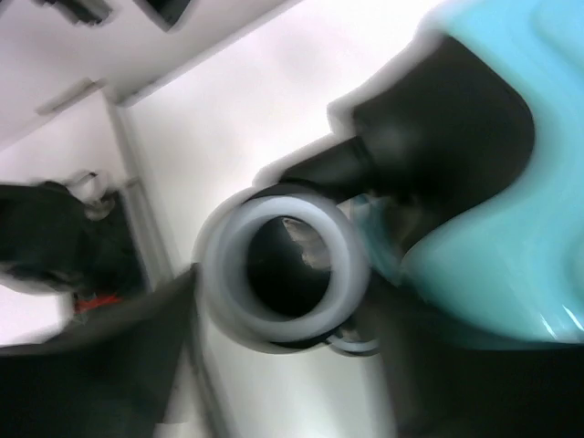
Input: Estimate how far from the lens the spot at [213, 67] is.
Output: Approximately 19.2 inches.
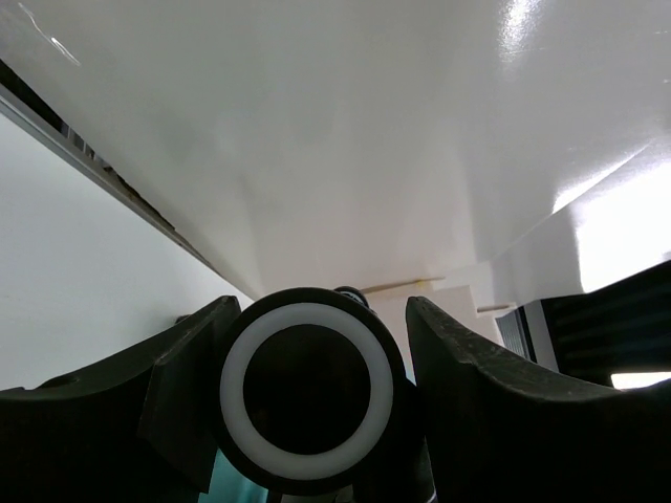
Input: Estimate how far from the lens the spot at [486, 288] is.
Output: Approximately 47.1 inches.
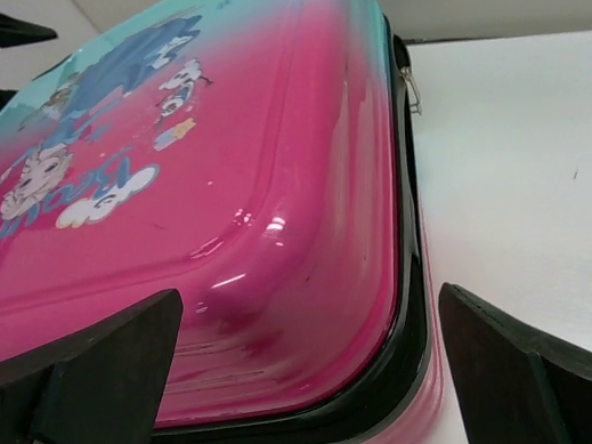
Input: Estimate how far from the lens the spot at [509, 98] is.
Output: Approximately 18.9 inches.
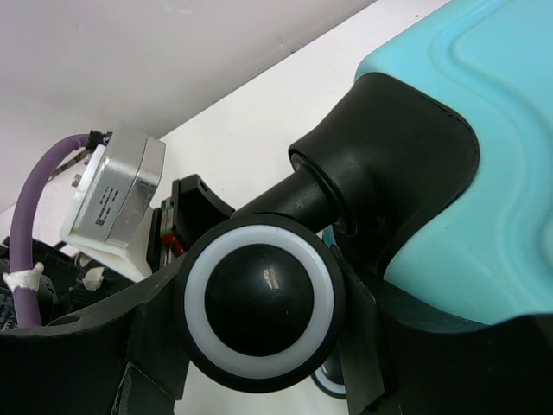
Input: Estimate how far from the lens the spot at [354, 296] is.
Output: Approximately 3.8 inches.
